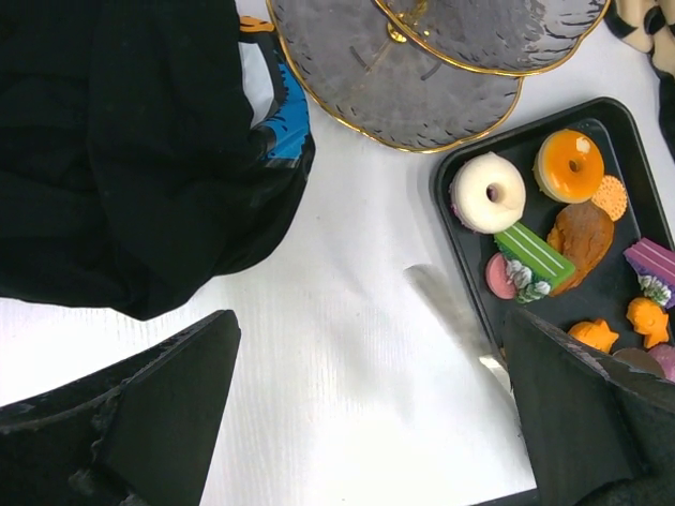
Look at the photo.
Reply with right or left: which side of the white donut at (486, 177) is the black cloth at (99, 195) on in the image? left
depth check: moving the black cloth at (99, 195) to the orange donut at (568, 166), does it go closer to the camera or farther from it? farther
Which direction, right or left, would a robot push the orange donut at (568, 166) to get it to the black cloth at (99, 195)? left
